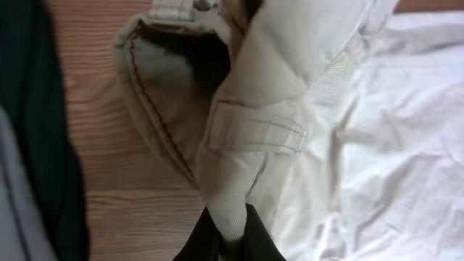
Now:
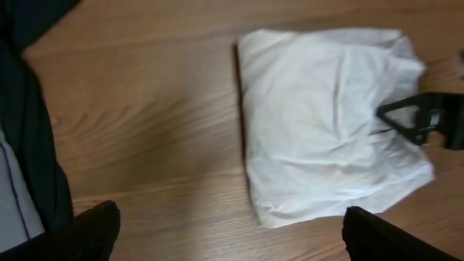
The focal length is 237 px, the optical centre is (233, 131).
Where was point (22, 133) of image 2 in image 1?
[23, 94]
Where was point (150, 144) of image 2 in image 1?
hidden
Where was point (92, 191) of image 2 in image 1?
[113, 183]
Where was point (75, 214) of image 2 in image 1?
[88, 211]
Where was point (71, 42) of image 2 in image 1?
out of view
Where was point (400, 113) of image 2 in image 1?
out of view
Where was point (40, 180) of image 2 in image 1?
[44, 164]
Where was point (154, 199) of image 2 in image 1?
[193, 204]
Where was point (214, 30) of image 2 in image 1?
out of view
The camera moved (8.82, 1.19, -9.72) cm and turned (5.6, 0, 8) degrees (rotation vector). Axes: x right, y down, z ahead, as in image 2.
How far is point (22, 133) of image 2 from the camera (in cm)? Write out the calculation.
Match in image 1: (23, 94)
Lens distortion: small
Without the rotation = (23, 94) rotated by (-5.6, 0, -8) degrees = (22, 147)
Shift in y = 147 − 133 = 14 px
Pixels from centre = 147 − 131 = 16 px
Depth = (focal length × move down − pixels from centre × move ahead) / shift = (237 × 1.19 − 16 × (-9.72)) / 14 = (282.03 − (-155.52)) / 14 = 437.55 / 14 = 31.3 cm
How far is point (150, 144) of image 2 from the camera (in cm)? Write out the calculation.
Match in image 1: hidden, so can't triangulate
Depth ≈ 35.4 cm
